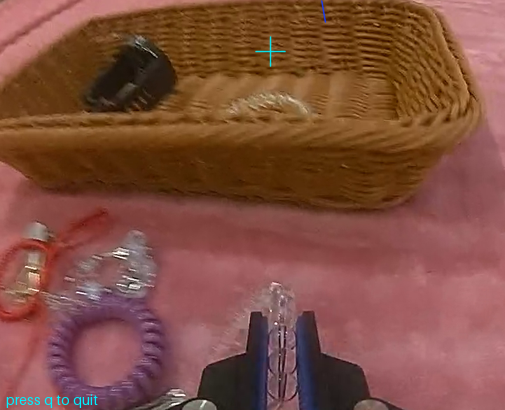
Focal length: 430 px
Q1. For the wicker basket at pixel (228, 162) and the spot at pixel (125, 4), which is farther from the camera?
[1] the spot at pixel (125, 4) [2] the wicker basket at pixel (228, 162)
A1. [1] the spot at pixel (125, 4)

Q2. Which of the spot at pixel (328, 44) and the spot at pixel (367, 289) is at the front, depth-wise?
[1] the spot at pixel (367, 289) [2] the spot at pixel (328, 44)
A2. [1] the spot at pixel (367, 289)

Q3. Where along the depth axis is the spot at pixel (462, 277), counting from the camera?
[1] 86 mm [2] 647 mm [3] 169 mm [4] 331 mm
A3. [3] 169 mm

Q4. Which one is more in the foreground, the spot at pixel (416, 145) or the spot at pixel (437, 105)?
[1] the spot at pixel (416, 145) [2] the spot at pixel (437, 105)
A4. [1] the spot at pixel (416, 145)

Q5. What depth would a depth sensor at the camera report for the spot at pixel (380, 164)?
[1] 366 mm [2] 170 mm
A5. [2] 170 mm

